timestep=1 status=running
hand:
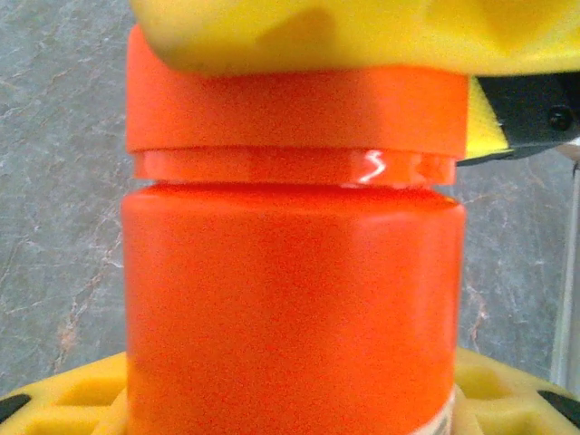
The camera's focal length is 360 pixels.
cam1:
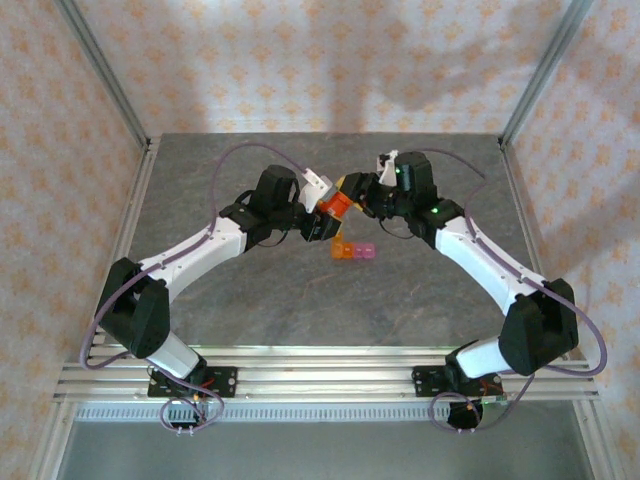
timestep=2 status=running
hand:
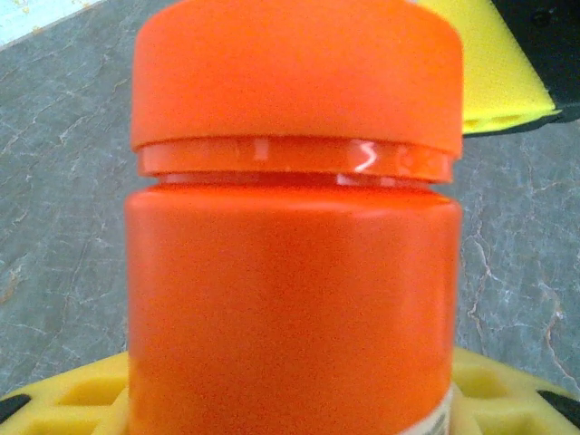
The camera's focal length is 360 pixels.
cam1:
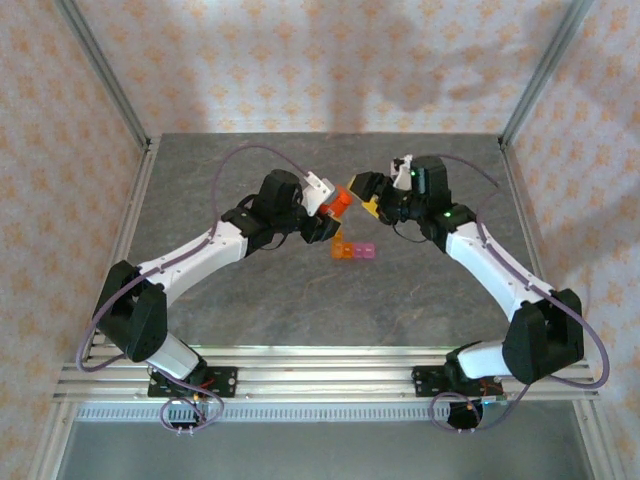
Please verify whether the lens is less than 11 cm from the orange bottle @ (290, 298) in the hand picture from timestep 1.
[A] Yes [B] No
A
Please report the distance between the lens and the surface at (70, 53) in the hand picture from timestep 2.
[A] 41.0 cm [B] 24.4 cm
A
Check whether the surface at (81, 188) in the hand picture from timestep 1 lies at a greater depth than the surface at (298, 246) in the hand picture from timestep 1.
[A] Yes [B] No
A
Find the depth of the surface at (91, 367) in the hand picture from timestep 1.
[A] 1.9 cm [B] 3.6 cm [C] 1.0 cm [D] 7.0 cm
D
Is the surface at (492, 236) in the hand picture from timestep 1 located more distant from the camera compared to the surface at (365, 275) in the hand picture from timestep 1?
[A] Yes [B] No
A
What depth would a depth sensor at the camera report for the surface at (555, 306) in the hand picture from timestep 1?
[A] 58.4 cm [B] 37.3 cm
B
